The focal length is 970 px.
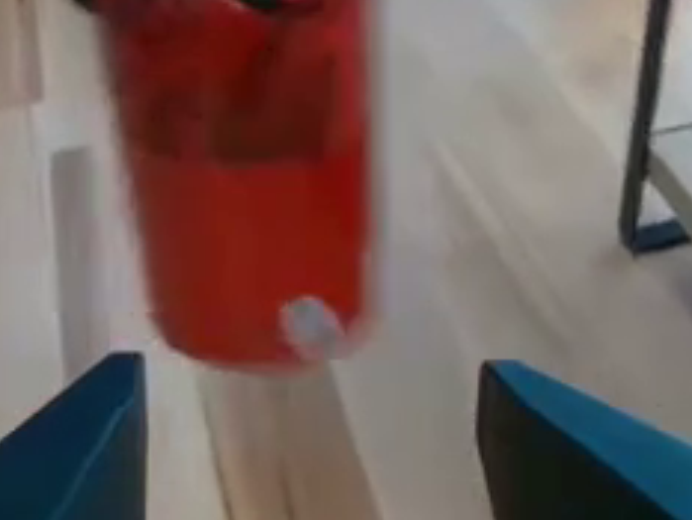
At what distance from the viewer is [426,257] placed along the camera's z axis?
0.360 m

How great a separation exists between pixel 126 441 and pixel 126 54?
14.0 centimetres

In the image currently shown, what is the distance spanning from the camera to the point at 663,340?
32.9cm

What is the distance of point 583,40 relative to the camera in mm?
455

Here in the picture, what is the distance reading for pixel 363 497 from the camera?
289 millimetres

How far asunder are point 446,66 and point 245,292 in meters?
0.243

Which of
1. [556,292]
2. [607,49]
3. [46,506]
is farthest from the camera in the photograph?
[607,49]

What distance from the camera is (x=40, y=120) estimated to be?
0.425 metres

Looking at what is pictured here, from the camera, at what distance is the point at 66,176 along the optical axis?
397 millimetres

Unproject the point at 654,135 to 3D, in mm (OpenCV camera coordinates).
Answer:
(102, -42, 331)

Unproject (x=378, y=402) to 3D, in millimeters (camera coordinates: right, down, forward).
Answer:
(10, 46, 313)

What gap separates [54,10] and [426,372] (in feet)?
0.993

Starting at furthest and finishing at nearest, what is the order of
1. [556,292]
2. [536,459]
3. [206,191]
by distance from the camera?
[556,292] → [206,191] → [536,459]

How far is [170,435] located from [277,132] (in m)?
0.134

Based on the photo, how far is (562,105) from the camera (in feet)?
1.382

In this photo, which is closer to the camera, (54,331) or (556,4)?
(54,331)

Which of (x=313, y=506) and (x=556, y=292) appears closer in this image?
(x=313, y=506)

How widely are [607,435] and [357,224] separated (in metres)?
0.153

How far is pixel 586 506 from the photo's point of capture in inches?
3.25

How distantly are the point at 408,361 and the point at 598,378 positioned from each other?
6.0 centimetres

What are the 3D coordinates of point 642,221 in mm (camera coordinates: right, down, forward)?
(107, -14, 362)

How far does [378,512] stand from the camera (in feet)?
0.938
